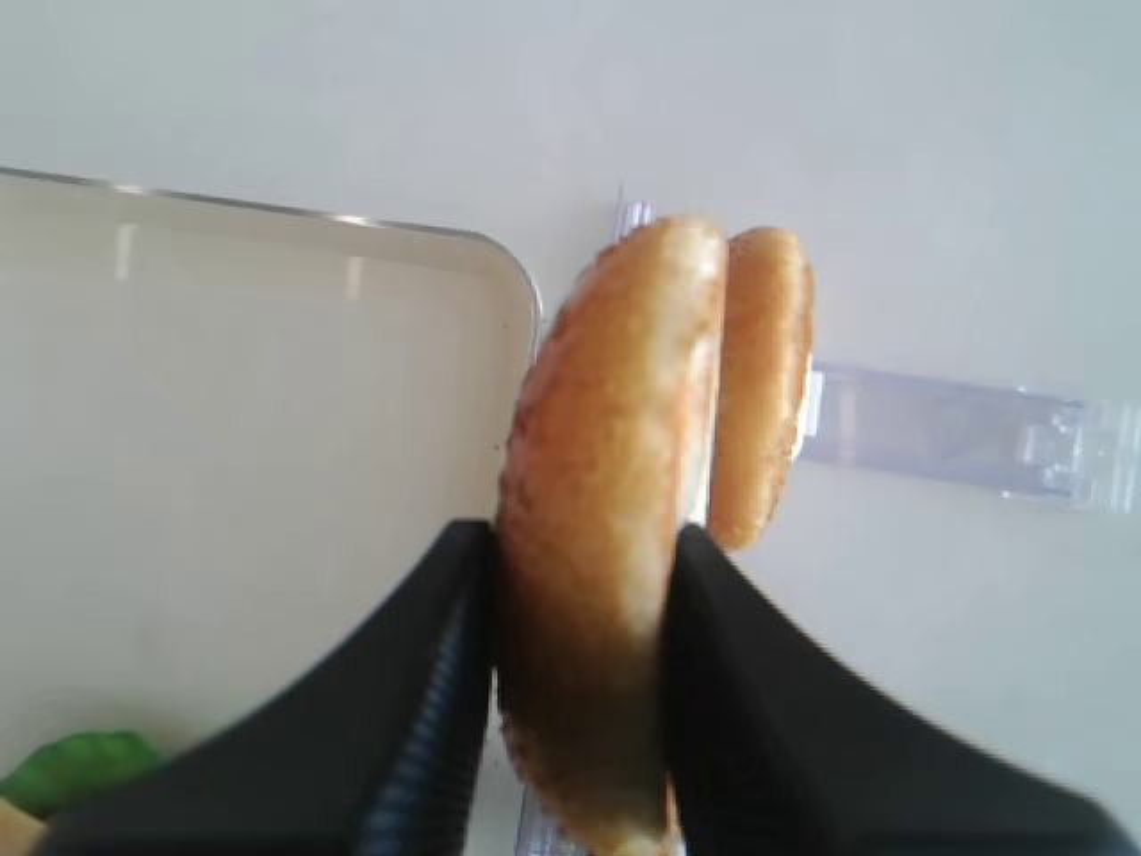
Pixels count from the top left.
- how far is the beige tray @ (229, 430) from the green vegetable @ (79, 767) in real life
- Just about 0.125 m.
